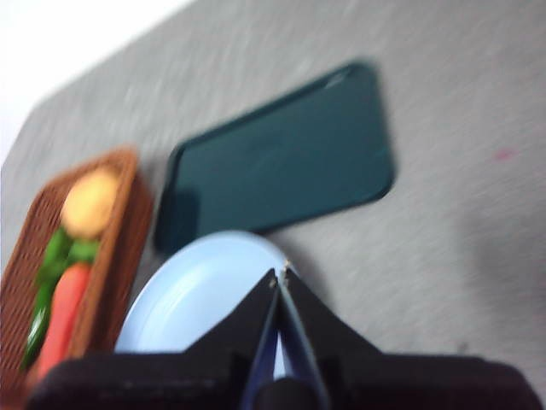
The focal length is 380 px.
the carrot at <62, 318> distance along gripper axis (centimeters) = 20.8
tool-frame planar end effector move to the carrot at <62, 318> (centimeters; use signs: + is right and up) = -21.3, -16.9
